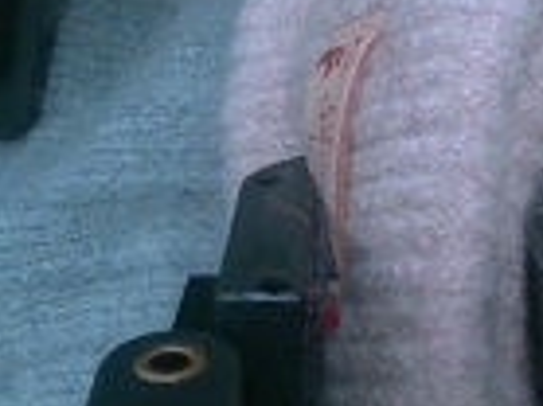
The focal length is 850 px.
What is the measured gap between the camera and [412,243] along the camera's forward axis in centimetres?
8.9

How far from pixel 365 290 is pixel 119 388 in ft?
0.103

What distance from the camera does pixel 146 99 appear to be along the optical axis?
5.37 inches

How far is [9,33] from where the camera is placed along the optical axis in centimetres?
13.3

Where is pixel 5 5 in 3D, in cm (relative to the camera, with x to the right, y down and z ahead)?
(-3.9, -3.0, 12.9)

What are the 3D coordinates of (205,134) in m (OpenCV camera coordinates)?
(-0.010, -0.011, 0.132)

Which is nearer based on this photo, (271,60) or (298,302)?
(298,302)

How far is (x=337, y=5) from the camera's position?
116 mm

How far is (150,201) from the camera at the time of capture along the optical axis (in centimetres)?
13.6

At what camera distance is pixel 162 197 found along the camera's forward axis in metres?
0.135

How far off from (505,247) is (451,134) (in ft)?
0.044

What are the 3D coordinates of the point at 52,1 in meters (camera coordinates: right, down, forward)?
(-0.034, -0.032, 0.135)

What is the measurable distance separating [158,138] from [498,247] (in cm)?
6.4

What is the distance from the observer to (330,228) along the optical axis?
0.096 meters

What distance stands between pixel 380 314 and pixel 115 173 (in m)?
0.062

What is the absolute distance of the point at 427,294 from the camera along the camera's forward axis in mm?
87

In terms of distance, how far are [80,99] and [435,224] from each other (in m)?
0.074

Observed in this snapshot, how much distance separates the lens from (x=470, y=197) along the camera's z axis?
0.087m
